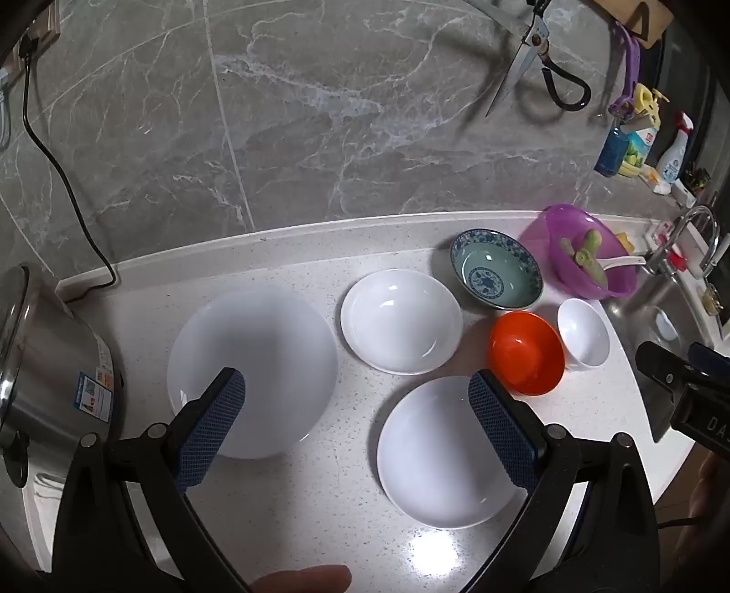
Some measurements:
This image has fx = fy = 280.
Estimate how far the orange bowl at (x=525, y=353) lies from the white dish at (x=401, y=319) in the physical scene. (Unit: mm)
173 millimeters
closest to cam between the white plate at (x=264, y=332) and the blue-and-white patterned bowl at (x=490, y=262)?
The white plate
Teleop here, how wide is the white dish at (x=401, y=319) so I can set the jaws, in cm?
15.3 centimeters
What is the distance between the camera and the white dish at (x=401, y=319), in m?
0.351 meters
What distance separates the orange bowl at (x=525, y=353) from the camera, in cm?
32.1 centimeters
